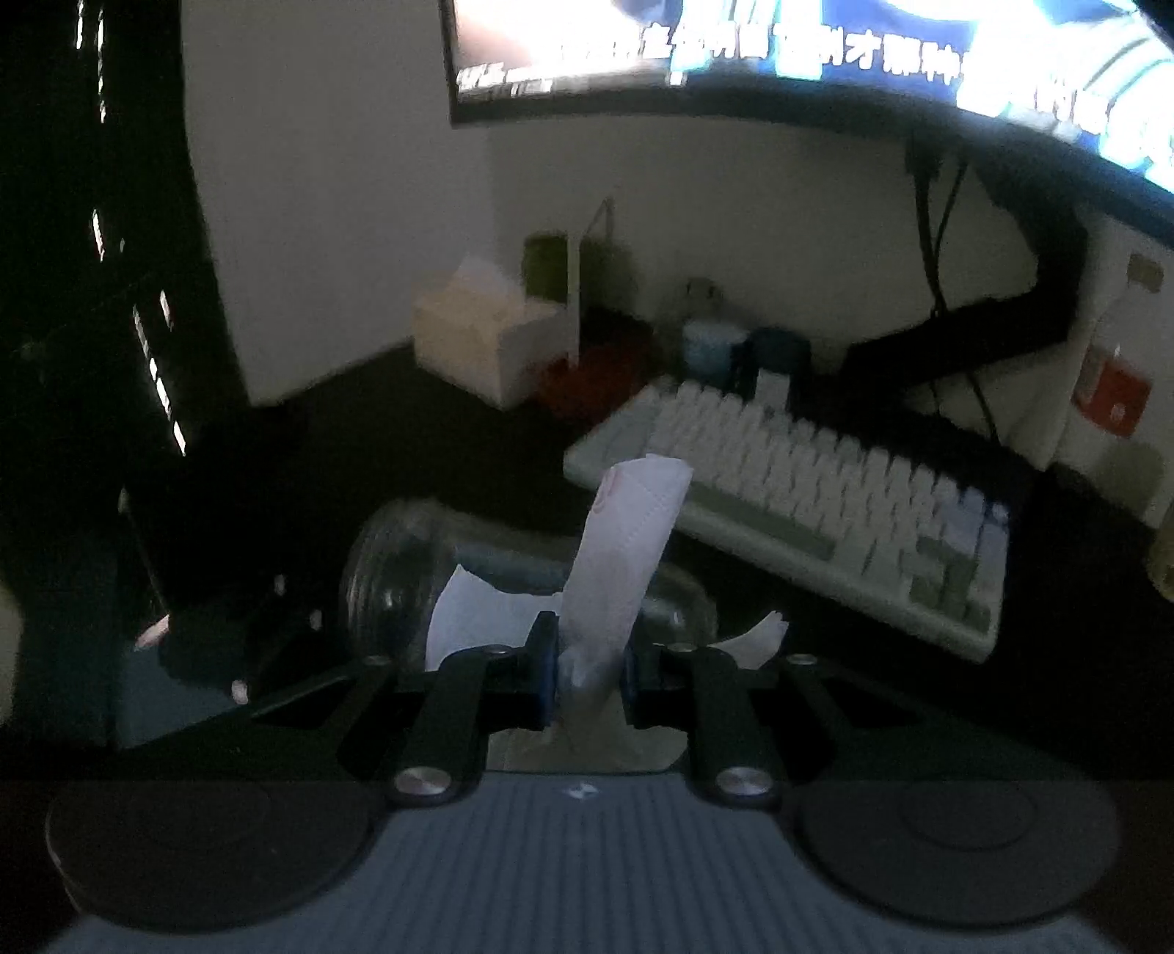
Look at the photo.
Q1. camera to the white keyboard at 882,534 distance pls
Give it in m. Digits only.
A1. 0.315

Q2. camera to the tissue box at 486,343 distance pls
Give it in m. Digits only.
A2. 0.465

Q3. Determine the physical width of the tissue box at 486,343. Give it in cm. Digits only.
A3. 9.5

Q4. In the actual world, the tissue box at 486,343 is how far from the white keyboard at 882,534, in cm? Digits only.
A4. 35.0

